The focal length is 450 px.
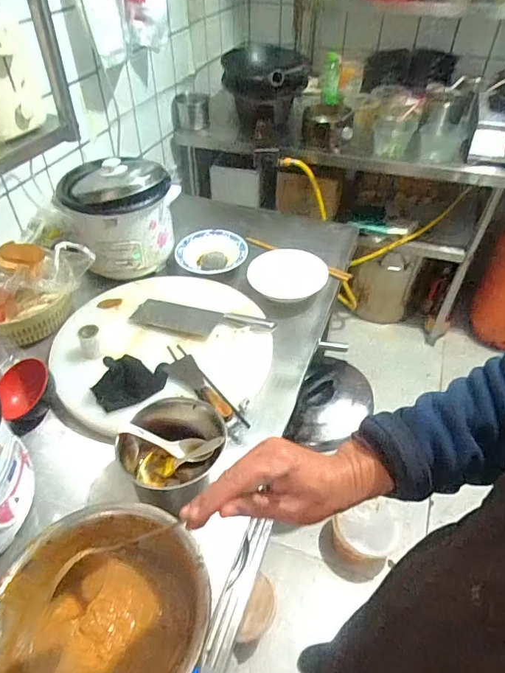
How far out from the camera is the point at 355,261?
1796 mm

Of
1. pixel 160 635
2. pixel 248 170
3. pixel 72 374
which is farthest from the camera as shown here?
pixel 248 170

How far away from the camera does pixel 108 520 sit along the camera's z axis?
53.3cm

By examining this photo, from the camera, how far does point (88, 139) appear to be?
4.118ft

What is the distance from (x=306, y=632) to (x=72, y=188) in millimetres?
1268

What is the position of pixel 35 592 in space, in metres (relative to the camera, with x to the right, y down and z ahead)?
(-0.248, 0.293, 0.491)

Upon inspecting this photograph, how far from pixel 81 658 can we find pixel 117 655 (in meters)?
0.039

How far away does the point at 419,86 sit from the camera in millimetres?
1835

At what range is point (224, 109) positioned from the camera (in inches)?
62.85

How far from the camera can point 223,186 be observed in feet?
6.104

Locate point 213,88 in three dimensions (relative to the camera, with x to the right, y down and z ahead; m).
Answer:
(-0.138, -0.860, 1.597)

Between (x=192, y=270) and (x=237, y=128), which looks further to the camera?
(x=237, y=128)

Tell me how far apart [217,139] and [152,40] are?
0.404 meters

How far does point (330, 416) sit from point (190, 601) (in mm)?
730

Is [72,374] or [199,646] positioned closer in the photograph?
[199,646]

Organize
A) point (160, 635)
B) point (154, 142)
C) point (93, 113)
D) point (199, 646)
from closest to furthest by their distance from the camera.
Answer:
point (199, 646) → point (160, 635) → point (93, 113) → point (154, 142)

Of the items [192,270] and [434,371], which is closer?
[192,270]

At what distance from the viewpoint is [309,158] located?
1.612m

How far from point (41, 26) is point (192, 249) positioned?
1.622ft

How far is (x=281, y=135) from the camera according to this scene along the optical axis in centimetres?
167.1

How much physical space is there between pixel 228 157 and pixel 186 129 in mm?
184

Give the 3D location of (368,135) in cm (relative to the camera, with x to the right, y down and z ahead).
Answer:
(42.5, -73.6, 169.9)

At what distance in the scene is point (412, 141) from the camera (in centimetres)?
159.2
